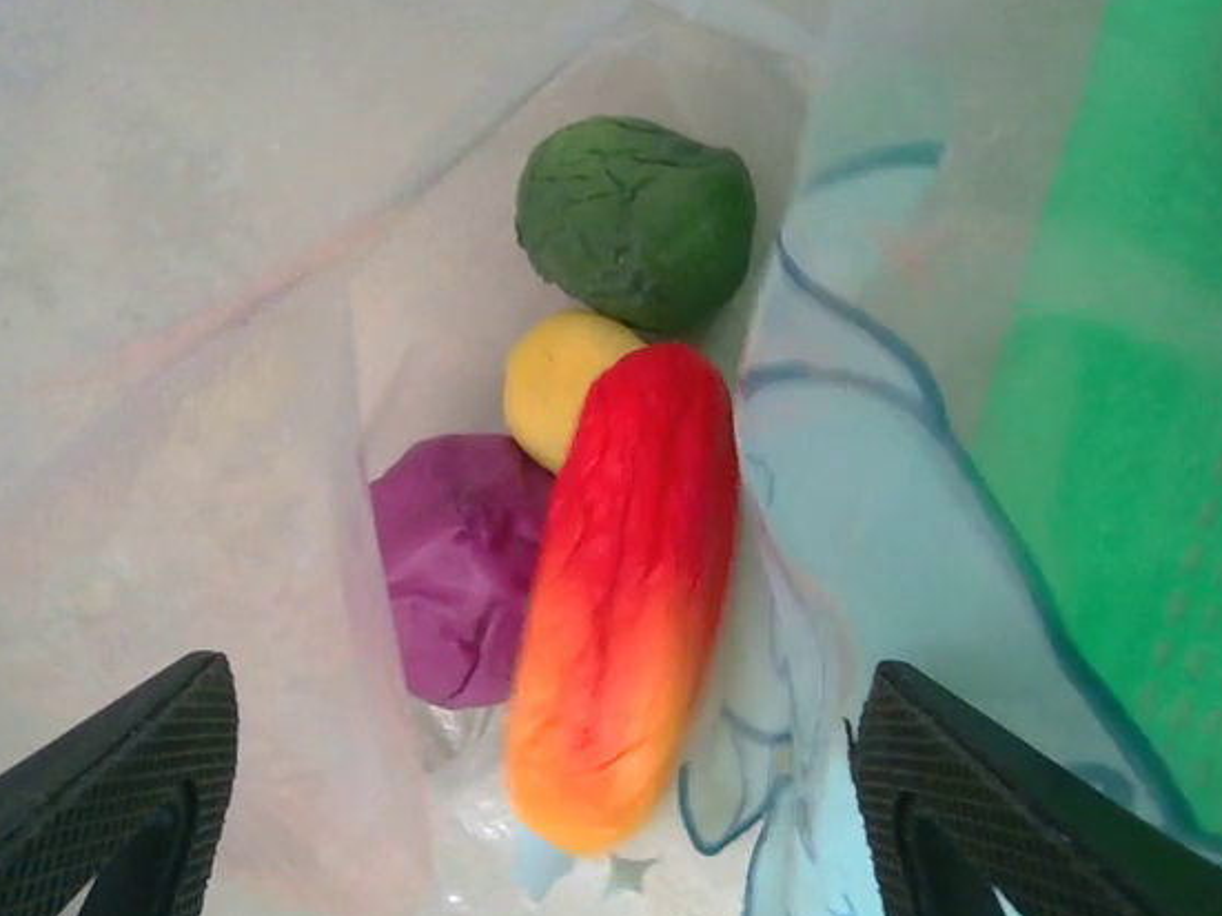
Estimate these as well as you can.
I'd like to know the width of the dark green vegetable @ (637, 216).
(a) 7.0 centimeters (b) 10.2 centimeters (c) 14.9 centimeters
(a)
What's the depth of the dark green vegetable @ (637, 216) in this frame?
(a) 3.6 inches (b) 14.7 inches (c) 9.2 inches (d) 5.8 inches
(c)
